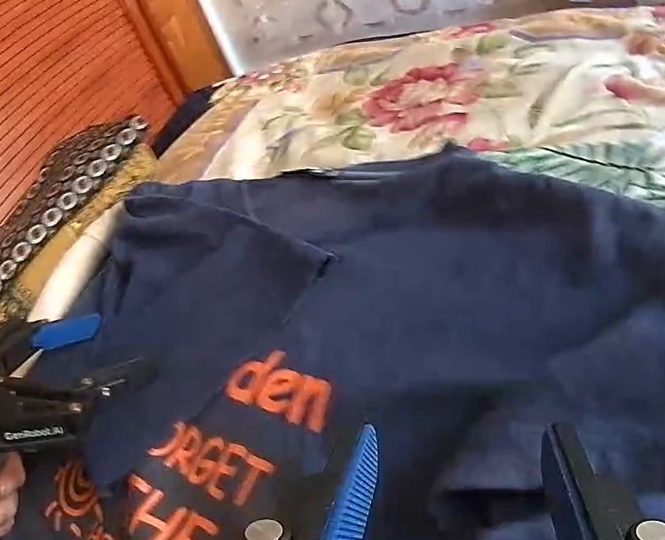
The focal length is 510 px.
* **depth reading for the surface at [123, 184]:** 46 centimetres.
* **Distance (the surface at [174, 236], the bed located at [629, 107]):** 73 centimetres.
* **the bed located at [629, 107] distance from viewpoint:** 72 centimetres.
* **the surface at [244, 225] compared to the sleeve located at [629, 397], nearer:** The sleeve located at [629, 397].
